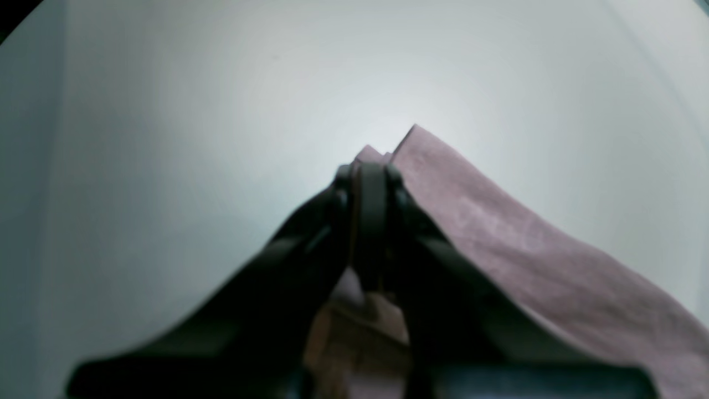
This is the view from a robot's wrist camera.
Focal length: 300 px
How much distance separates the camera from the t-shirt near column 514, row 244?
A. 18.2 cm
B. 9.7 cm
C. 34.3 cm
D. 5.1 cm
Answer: A. 18.2 cm
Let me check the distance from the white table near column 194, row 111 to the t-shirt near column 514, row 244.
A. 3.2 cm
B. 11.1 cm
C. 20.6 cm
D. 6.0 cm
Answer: C. 20.6 cm
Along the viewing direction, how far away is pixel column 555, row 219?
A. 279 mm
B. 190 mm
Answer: B. 190 mm
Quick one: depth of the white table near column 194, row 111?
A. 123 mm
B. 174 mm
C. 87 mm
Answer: B. 174 mm
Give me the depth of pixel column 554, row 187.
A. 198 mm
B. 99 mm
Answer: A. 198 mm
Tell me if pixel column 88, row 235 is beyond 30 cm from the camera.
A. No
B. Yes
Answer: A. No
